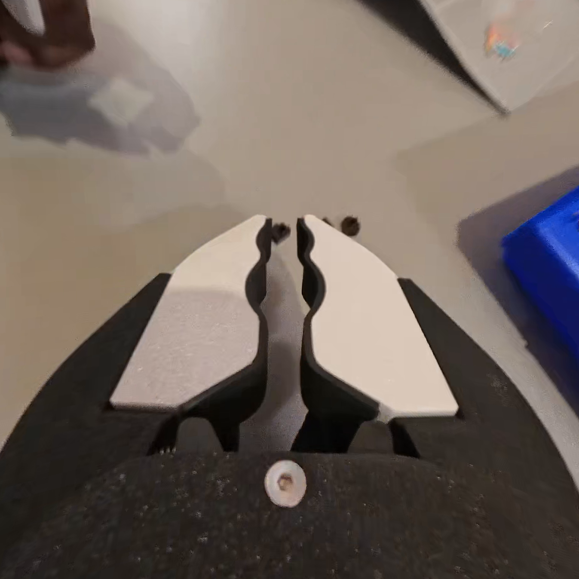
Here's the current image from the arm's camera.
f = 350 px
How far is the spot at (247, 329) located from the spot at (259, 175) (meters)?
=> Approximately 0.156 m.
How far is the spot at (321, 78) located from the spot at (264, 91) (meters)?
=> Approximately 0.046 m.
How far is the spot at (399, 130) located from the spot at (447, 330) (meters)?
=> Approximately 0.199 m.
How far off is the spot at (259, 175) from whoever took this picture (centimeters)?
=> Approximately 21.3 cm.
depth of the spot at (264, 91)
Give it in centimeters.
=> Approximately 23.0 cm.
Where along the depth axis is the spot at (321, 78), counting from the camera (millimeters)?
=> Approximately 239 mm.
